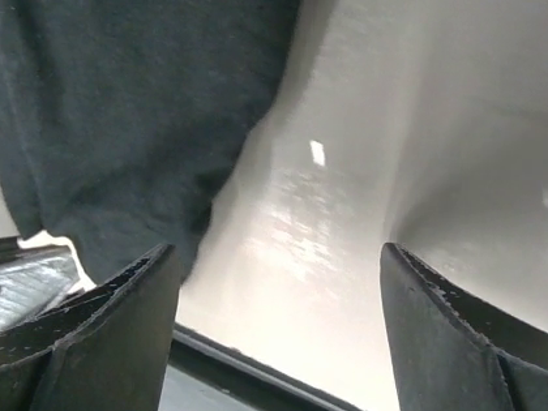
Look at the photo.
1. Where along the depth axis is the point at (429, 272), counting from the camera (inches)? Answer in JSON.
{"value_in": 4.6}
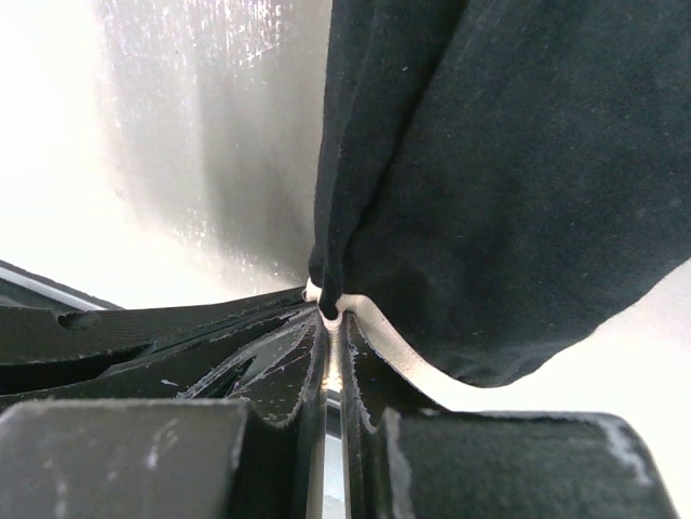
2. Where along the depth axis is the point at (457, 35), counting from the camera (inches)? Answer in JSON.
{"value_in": 3.5}
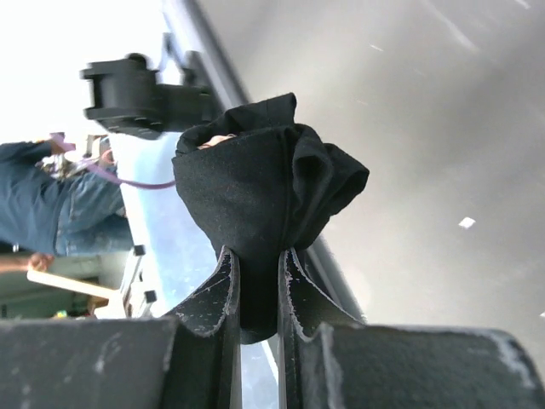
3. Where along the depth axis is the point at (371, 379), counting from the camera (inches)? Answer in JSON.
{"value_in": 1.2}
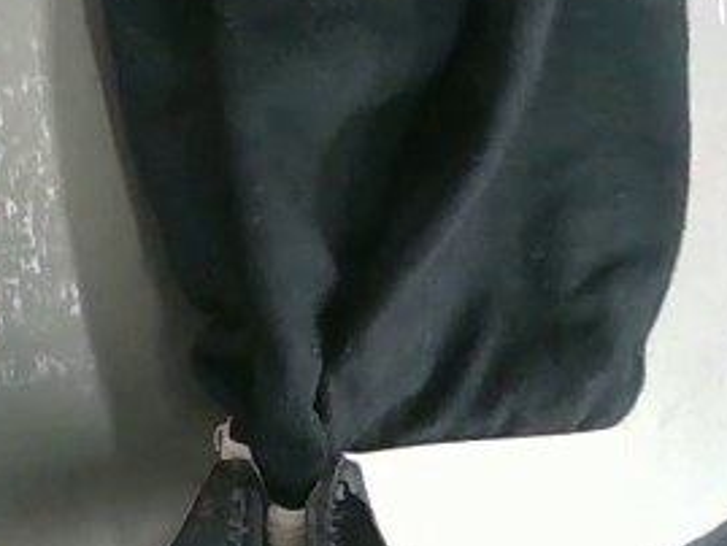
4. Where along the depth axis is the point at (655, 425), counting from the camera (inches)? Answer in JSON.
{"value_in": 9.2}
